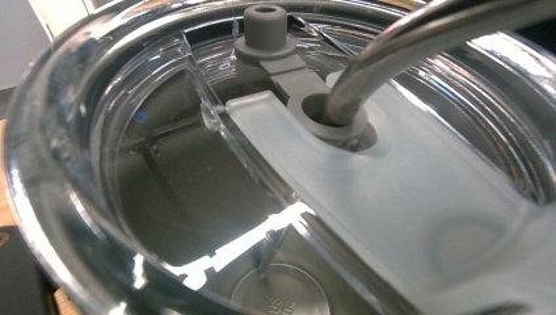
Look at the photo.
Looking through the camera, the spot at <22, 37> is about 1.32 m away.
